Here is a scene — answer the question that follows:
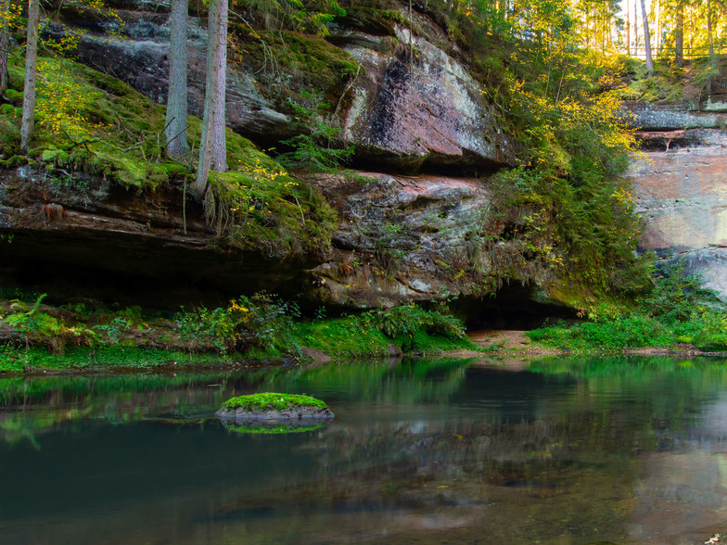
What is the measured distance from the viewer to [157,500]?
585cm

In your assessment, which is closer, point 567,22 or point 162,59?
point 162,59

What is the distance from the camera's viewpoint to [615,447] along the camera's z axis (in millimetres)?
7244

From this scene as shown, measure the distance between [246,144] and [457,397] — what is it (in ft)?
30.5

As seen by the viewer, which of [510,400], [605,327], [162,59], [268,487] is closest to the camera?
[268,487]

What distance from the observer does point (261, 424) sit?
9.04 m

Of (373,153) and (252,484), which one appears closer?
(252,484)

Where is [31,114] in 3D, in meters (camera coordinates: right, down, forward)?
(-6.52, -3.20, 14.59)

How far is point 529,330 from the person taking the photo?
78.9ft

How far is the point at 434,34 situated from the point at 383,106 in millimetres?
4339

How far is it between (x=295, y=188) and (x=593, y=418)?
36.0 feet

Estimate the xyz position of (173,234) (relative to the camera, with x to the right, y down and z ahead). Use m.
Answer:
(-3.94, -0.81, 14.94)

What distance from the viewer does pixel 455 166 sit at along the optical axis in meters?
22.9

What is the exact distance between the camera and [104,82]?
17.9m

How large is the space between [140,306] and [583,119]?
59.1ft

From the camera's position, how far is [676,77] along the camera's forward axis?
28.3 meters

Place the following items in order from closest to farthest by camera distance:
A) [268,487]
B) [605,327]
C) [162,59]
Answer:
[268,487]
[162,59]
[605,327]

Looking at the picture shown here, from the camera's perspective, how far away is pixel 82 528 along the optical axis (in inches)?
204

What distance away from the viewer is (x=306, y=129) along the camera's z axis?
19467 millimetres

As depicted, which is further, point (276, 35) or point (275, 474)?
point (276, 35)

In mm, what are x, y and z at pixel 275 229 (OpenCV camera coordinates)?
(-1937, -1023, 16051)

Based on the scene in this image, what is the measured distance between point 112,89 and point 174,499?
47.5ft

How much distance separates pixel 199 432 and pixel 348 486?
3.14 metres
